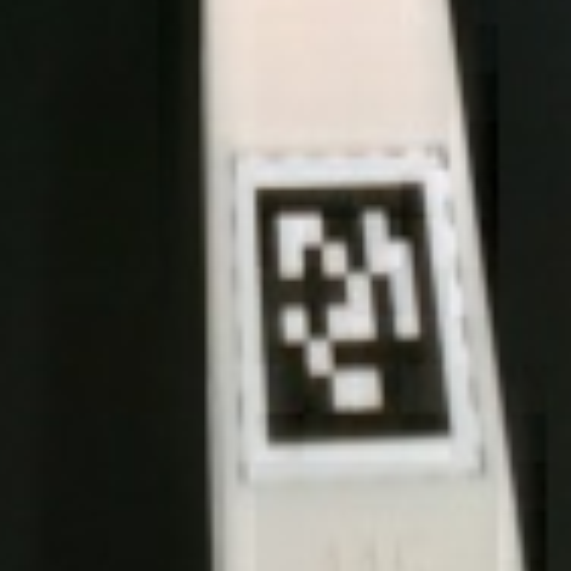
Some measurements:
Question: Need the farther of the point at column 543, row 21 and the point at column 343, row 501 from the camera. Use a full sentence.
Answer: For the point at column 543, row 21 versus the point at column 343, row 501, the deeper object is the point at column 543, row 21.

Question: Could you estimate how far the point at column 154, row 3 is from the camera? A rough figure will do. Use a full sentence.
Answer: The camera sees the point at column 154, row 3 at a depth of 6 in.

Question: Which is the more faraway one, the point at column 136, row 9 or the point at column 173, row 446? Use a full sentence.
Answer: Of the two, the point at column 136, row 9 and the point at column 173, row 446, the farther is the point at column 136, row 9.

Question: How far does the point at column 282, row 288 lie from the point of view of this shot? A rough figure will do. Use a full sentence.
Answer: From the lens, the point at column 282, row 288 is about 4 in away.

